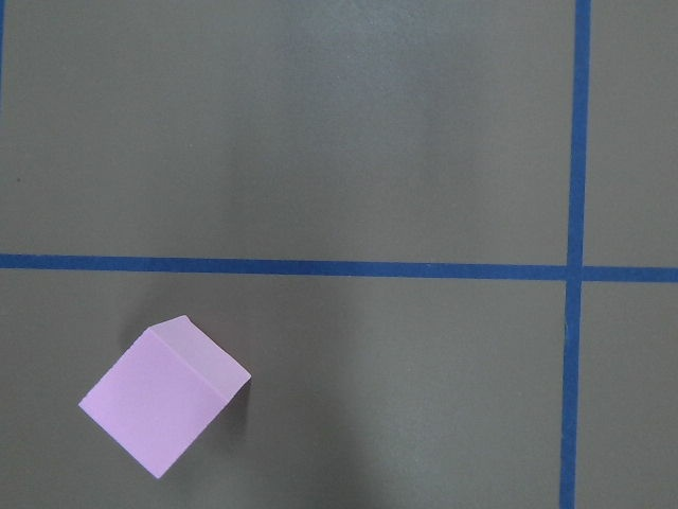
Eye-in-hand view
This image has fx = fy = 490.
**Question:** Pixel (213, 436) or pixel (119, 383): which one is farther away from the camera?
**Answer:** Pixel (213, 436)

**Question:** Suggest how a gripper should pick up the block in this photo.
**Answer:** Grip it by two opposite sides

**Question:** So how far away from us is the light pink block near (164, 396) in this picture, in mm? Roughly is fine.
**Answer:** 267mm

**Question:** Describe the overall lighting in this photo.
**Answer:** Dim, with soft shadows

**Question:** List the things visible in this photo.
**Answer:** A pink block and blue lines on a grey surface.

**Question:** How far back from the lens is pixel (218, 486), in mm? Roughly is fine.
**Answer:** 348mm

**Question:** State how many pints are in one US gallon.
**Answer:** Eight pints

